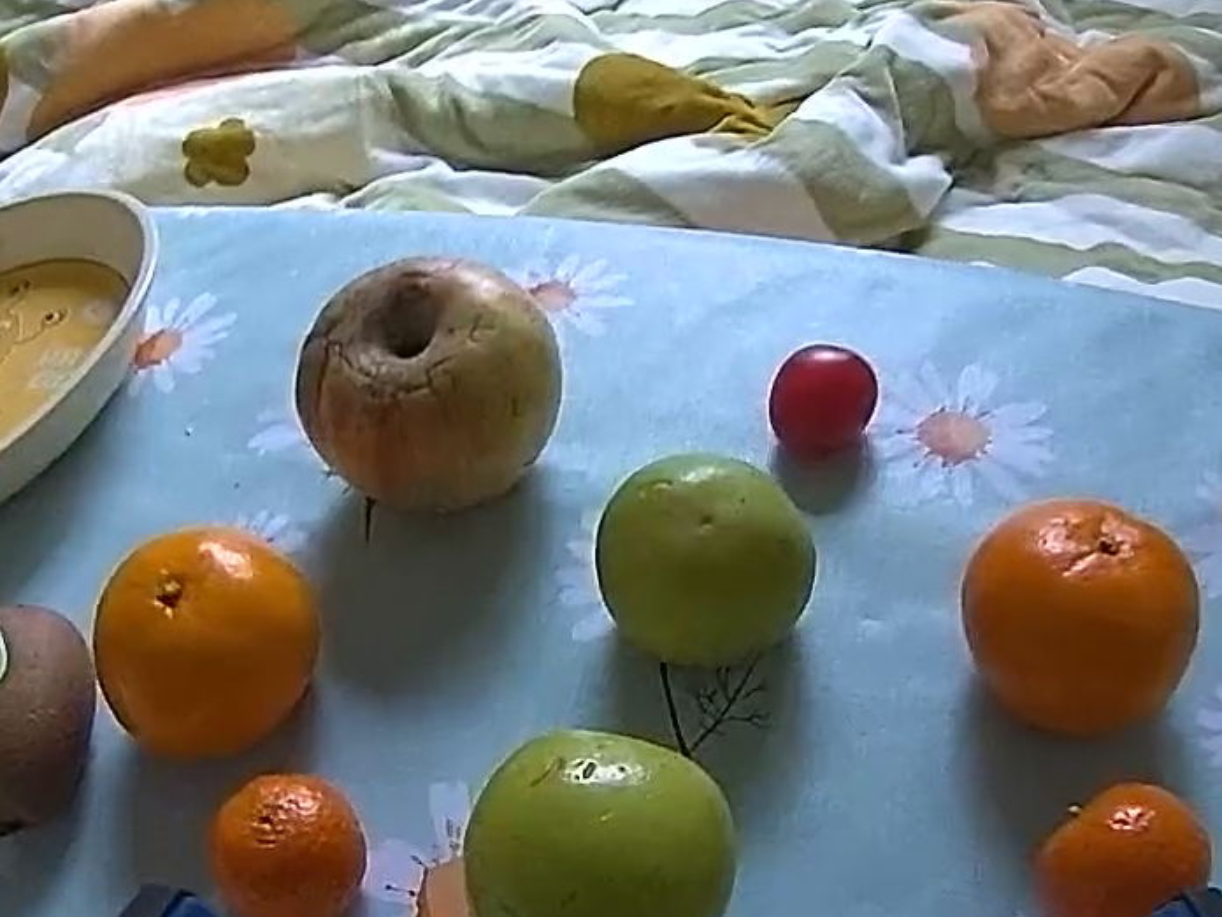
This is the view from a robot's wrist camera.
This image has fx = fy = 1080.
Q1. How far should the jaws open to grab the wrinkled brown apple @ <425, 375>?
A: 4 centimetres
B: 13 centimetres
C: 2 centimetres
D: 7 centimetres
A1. D

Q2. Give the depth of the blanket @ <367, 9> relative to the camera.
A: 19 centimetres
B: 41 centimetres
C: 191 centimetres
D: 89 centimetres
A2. D

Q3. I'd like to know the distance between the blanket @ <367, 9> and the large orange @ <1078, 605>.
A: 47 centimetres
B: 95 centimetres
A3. B

